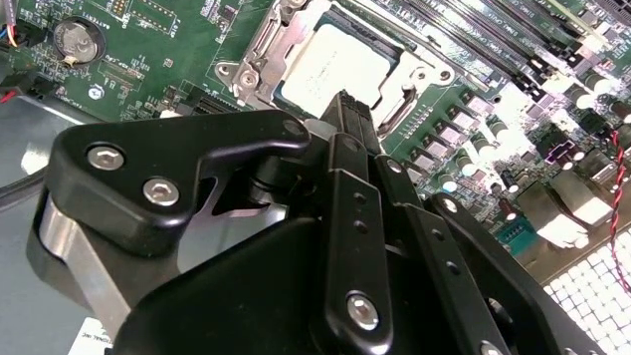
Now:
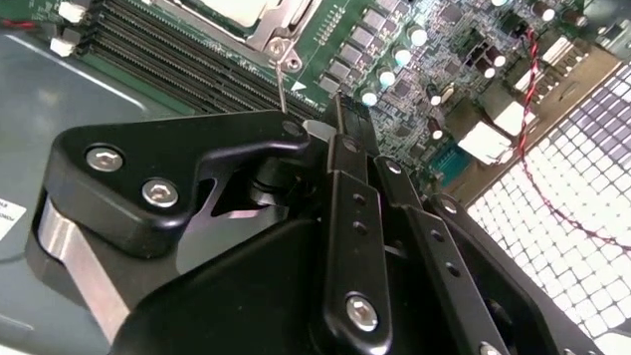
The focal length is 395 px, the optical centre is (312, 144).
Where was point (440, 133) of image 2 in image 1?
[514, 215]
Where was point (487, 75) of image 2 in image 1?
[565, 167]
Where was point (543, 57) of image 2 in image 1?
[625, 153]
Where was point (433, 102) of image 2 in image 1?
[511, 190]
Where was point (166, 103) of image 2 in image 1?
hidden
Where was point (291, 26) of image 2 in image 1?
[382, 125]
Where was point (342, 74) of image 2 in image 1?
[426, 165]
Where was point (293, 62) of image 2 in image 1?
hidden
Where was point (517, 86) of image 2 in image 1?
[593, 177]
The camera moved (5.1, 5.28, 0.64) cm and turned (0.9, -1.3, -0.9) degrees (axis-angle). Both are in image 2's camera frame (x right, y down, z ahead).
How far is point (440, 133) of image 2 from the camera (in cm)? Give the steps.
Match in image 1: (514, 215)
Lens distortion: small
With the camera's turn undone = (514, 215) rotated by (-0.9, 1.3, 0.9) degrees = (525, 226)
Shift in y = 226 - 133 = 93 px
Pixels from centre = 226 - 144 = 82 px
Depth = (focal length · move down - pixels from centre · move ahead) / shift = (395 · 5.28 - 82 · 0.64) / 93 = (2085.6 - 52.48) / 93 = 2033.12 / 93 = 21.9 cm
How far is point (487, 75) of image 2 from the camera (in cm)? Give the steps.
Match in image 1: (565, 167)
Lens distortion: small
With the camera's turn undone = (565, 167) rotated by (-0.9, 1.3, 0.9) degrees = (578, 178)
Shift in y = 178 - 75 = 103 px
Pixels from centre = 178 - 144 = 34 px
Depth = (focal length · move down - pixels from centre · move ahead) / shift = (395 · 5.28 - 34 · 0.64) / 103 = (2085.6 - 21.76) / 103 = 2063.84 / 103 = 20.0 cm
